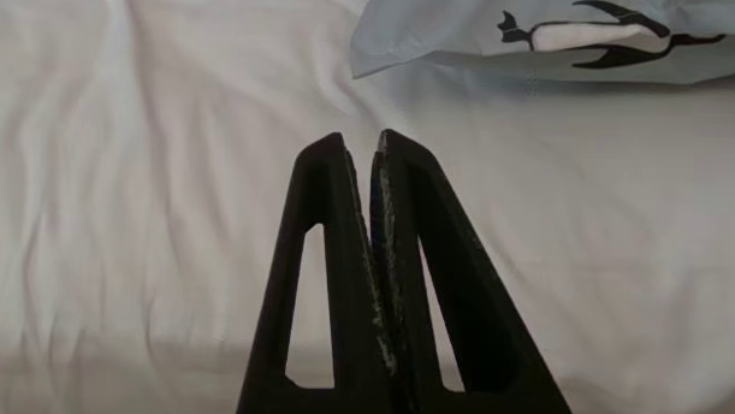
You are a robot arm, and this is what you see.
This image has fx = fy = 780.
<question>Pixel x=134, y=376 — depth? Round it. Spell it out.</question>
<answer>Thirty-five centimetres</answer>
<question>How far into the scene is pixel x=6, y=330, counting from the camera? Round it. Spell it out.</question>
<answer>Thirty-five centimetres</answer>
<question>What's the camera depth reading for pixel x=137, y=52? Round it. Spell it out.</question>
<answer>Forty-seven centimetres</answer>
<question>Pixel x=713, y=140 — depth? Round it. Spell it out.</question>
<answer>Forty-five centimetres</answer>
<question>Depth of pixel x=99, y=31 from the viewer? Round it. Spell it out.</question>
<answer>Forty-eight centimetres</answer>
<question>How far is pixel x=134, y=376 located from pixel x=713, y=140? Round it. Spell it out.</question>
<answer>Thirty-four centimetres</answer>
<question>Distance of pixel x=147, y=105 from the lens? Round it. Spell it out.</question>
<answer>Forty-three centimetres</answer>
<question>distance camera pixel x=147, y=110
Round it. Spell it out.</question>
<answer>Forty-three centimetres</answer>
